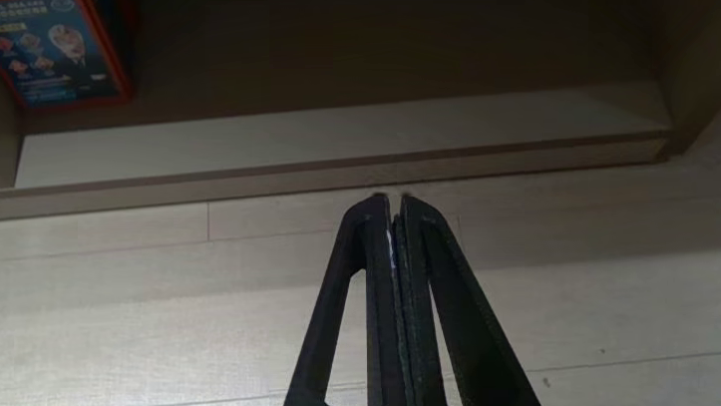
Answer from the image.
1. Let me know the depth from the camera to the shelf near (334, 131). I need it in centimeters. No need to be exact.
About 77 centimeters.
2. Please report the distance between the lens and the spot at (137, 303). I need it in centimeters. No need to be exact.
About 74 centimeters.
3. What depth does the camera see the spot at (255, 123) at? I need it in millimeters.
About 771 millimeters.
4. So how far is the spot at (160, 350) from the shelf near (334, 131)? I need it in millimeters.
About 322 millimeters.
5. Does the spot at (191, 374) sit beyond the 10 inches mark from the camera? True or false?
True.
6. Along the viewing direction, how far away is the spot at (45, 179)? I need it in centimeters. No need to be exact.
About 74 centimeters.
